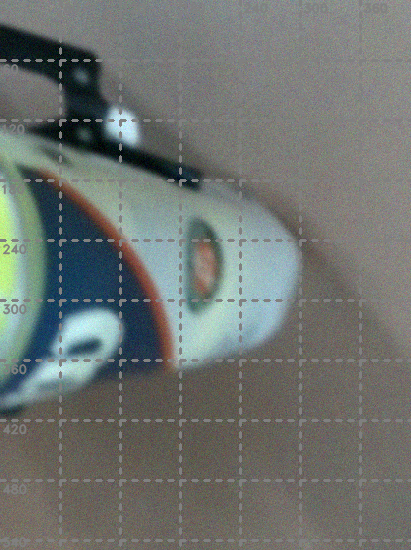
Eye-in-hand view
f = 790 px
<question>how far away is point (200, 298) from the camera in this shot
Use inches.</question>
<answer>9.3</answer>
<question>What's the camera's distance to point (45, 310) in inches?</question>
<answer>6.6</answer>
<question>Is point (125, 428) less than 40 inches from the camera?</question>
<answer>Yes</answer>
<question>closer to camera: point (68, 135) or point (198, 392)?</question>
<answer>point (68, 135)</answer>
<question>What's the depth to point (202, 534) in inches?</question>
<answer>14.7</answer>
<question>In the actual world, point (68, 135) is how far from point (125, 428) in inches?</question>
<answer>7.3</answer>
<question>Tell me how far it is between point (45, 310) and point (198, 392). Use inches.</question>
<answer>8.3</answer>
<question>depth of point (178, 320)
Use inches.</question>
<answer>9.0</answer>
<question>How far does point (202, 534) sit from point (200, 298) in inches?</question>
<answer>7.1</answer>
